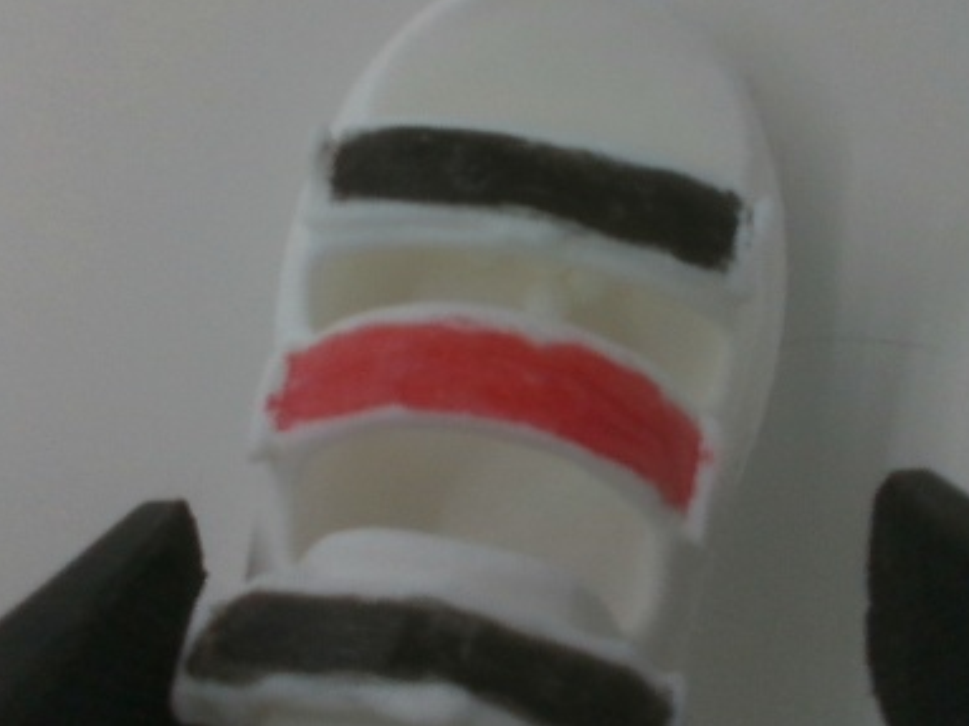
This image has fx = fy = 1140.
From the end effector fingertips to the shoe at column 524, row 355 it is 33 mm.
